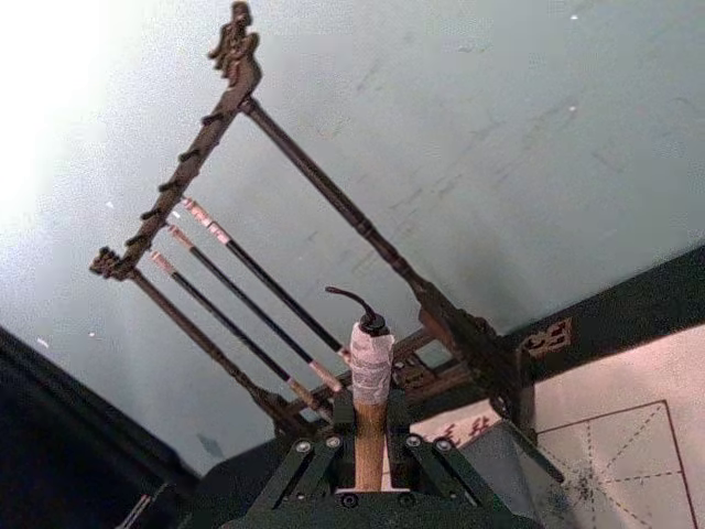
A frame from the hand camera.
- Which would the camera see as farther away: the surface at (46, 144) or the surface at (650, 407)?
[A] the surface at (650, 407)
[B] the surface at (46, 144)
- [B] the surface at (46, 144)
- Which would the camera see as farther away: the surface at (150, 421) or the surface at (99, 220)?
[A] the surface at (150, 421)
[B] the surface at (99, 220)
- [A] the surface at (150, 421)
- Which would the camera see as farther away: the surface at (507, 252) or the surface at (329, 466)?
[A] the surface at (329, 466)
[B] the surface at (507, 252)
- [B] the surface at (507, 252)
